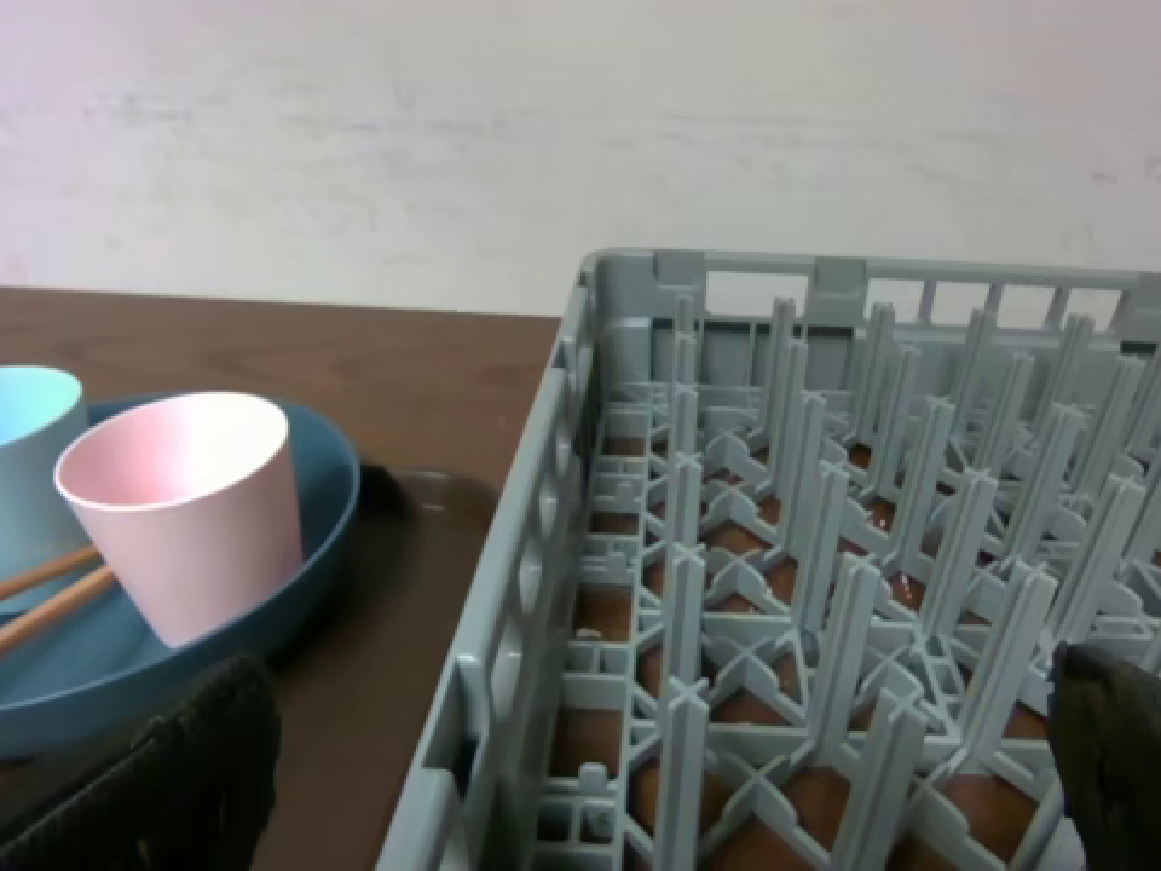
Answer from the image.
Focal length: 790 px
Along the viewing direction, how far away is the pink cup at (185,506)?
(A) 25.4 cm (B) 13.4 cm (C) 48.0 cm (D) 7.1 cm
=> A
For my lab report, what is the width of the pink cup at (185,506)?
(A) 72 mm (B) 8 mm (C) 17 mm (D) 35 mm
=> A
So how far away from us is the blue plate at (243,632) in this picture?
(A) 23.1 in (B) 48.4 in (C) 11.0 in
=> C
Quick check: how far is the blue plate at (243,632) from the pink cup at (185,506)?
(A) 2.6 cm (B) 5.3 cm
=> B
